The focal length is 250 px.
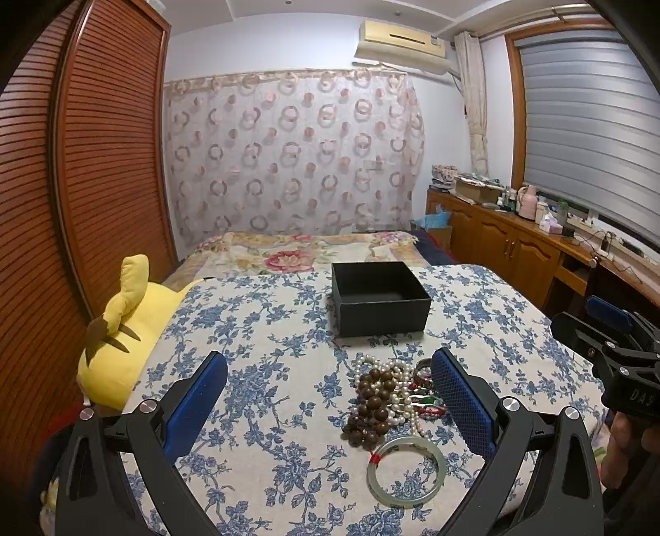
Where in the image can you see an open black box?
[380, 298]

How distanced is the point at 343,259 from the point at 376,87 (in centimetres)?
168.5

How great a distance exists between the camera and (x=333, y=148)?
6.441 feet

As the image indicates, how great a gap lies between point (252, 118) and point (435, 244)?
173.5 cm

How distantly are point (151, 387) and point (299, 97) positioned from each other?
7.294 feet

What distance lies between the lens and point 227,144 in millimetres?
1789

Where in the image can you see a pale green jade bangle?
(406, 470)

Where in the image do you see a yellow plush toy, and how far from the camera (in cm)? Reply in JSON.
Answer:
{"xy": [123, 337], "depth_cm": 42.7}

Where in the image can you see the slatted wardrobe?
(95,164)

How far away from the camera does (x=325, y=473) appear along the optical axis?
0.580 ft

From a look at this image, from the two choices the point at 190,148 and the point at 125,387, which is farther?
the point at 190,148

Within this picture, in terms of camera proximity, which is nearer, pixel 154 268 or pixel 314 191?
pixel 154 268

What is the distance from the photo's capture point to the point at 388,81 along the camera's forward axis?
1.706 metres

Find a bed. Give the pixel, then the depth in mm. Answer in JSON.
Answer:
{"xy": [305, 254], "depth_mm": 1343}

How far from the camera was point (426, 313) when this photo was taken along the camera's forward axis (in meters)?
0.338

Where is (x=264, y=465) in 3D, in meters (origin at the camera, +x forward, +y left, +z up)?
(0.181, 0.059, -0.168)

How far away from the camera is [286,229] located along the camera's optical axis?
2.226 meters

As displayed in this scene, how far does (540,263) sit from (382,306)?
1365 mm

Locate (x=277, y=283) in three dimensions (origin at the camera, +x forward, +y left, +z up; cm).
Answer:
(48.4, 10.1, -0.5)

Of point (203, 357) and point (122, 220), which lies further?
point (122, 220)

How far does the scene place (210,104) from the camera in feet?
5.201

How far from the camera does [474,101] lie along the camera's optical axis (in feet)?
5.131
